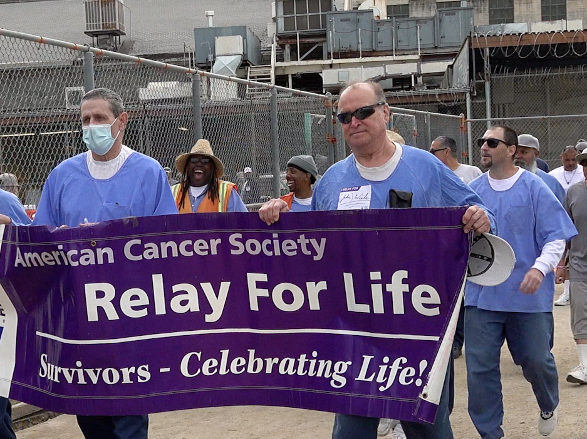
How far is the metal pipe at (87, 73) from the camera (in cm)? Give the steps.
Opposite edges: (88, 49), (88, 92)
Actual size ≈ 33.2 cm
Apparent size = 92 − 49 = 43 px
Focal length ≈ 1100 px
Depth = focal length × actual size ÷ apparent size = 1100 × 33.2 ÷ 43 = 849.3 cm
